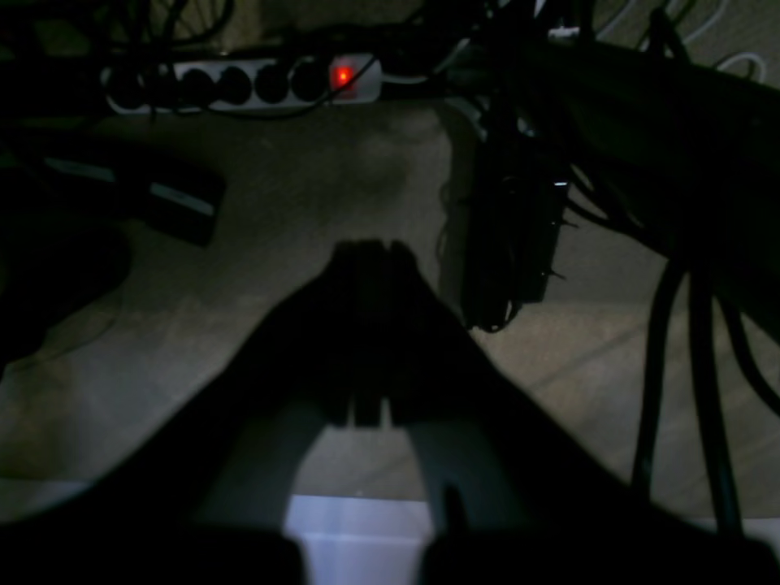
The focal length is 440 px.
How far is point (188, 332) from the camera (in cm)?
76.3
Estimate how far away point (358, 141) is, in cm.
57.7
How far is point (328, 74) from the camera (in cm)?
44.9
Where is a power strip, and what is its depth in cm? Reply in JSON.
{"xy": [250, 84], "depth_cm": 45.5}
